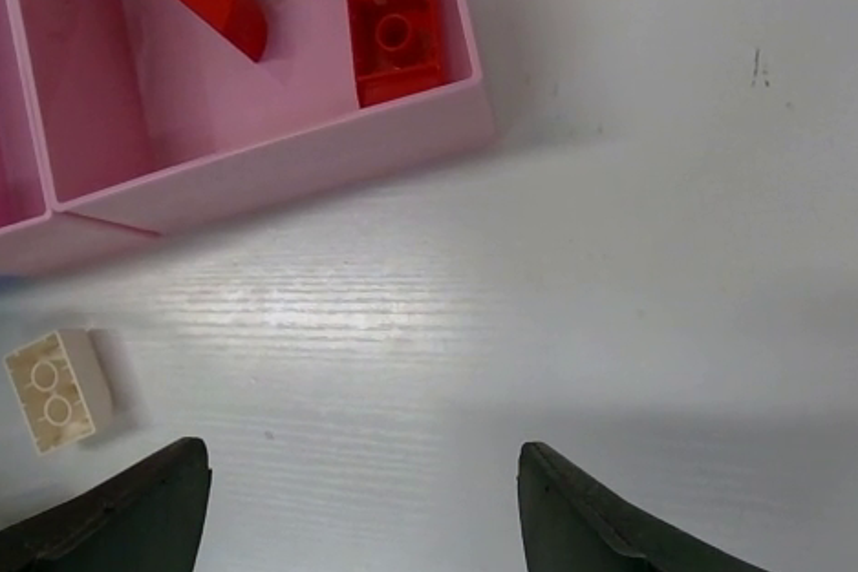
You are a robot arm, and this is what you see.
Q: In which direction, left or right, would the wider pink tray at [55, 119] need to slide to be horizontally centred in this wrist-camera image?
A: Right
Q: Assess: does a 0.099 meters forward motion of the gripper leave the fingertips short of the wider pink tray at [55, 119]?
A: Yes
